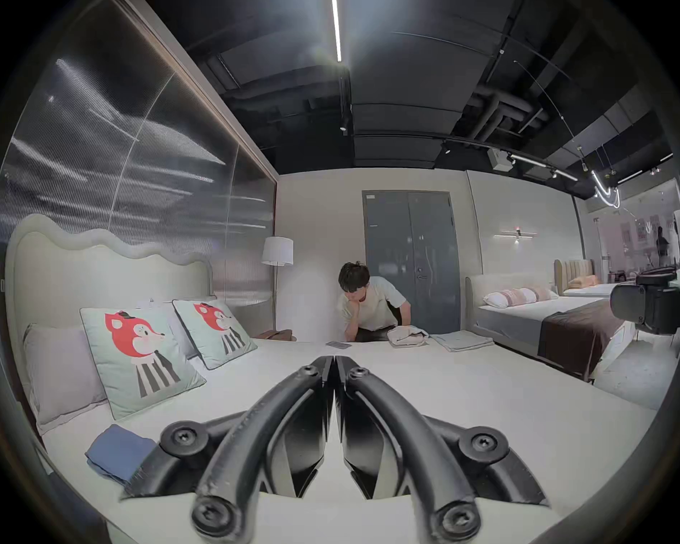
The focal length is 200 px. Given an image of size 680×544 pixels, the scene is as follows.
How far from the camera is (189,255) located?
3.994 feet

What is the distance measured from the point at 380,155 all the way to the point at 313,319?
2.593 m

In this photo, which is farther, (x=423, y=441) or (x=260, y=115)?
(x=260, y=115)

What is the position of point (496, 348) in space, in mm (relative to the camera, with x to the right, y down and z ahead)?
(832, 407, 831)

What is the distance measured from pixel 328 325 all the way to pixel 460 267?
2.160m

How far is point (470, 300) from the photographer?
2599 mm

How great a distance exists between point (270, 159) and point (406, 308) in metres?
3.335

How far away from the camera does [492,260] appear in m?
2.698

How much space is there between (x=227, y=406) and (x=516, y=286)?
11.950ft

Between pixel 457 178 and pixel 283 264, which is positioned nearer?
pixel 283 264

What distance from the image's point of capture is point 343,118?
177.5cm

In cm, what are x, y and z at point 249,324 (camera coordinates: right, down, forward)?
(-102.7, 59.8, 213.7)

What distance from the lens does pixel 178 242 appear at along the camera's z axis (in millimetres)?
1145

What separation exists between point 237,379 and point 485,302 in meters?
3.002

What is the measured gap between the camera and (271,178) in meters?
2.891

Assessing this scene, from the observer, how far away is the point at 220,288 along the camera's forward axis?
166.1cm

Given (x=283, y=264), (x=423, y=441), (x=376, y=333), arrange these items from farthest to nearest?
(x=283, y=264) > (x=376, y=333) > (x=423, y=441)

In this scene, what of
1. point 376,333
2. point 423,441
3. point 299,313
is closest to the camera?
point 423,441

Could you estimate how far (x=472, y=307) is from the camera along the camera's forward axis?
8.314 ft

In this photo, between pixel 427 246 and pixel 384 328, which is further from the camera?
pixel 427 246

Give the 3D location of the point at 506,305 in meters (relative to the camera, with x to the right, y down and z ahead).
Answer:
(2.161, 0.428, 2.056)

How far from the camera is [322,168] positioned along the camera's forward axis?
3.036 metres

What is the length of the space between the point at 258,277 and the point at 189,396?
6.780ft
